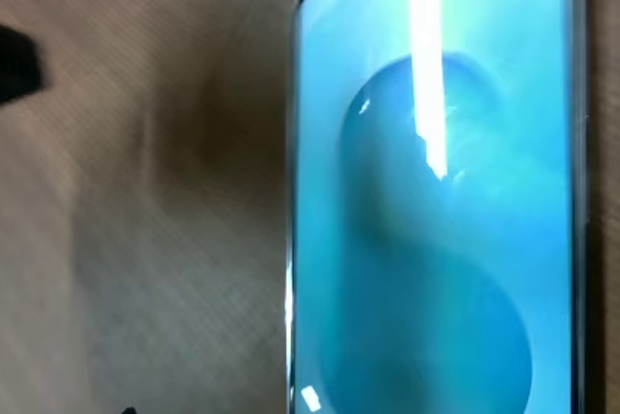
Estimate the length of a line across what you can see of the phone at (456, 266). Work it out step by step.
Real size ≈ 6.8 cm
Opposite edges: (288, 266), (583, 266)
Apparent size = 583 - 288 = 295 px
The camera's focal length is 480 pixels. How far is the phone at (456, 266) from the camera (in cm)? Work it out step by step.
Distance = focal length · real size / apparent size = 480 · 6.8 / 295 = 11.1 cm
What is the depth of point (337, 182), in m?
0.115
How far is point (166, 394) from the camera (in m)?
0.152
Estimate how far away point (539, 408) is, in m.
0.094
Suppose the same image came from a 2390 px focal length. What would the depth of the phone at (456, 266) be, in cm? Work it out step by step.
Distance = focal length · real size / apparent size = 2390 · 6.8 / 295 = 55.1 cm
